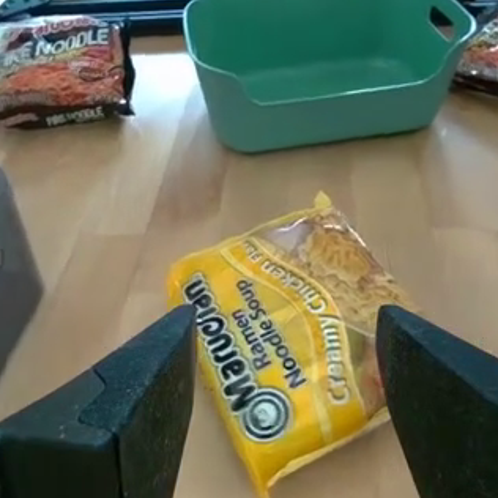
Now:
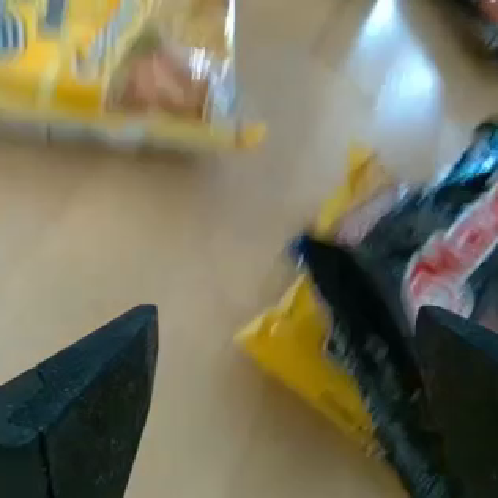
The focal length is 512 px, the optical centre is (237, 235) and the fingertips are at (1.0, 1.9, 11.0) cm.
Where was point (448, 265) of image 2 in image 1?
out of view
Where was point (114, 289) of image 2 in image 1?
out of view
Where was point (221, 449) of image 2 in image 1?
out of view
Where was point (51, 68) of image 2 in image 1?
[319, 410]
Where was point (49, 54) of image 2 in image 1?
[310, 399]
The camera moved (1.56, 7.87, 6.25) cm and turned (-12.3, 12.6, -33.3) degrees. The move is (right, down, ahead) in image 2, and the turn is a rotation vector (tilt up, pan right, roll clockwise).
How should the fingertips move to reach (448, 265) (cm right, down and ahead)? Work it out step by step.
Same point in image 1: out of view, so can't triangulate
Depth by eye ≈ 15.6 cm
Right of the camera = (x - centre x) · depth / focal length = (448 - 237) · 15.6 / 512 = 6.4 cm
Down from the camera = (y - centre y) · depth / focal length = (265 - 235) · 15.6 / 512 = 0.9 cm
Offset = (right, down, depth) - fingertips = (6.4, 0.9, 15.6) - (1.0, 1.9, 11.0) = (5.4, -1.0, 4.6) cm
Between the fingers? no
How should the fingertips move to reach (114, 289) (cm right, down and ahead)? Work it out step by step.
Same point in image 1: out of view, so can't triangulate
Depth by eye ≈ 18.3 cm
Right of the camera = (x - centre x) · depth / focal length = (114 - 237) · 18.3 / 512 = -4.4 cm
Down from the camera = (y - centre y) · depth / focal length = (289 - 235) · 18.3 / 512 = 1.9 cm
Offset = (right, down, depth) - fingertips = (-4.4, 1.9, 18.3) - (1.0, 1.9, 11.0) = (-5.4, 0.0, 7.3) cm
Between the fingers? no
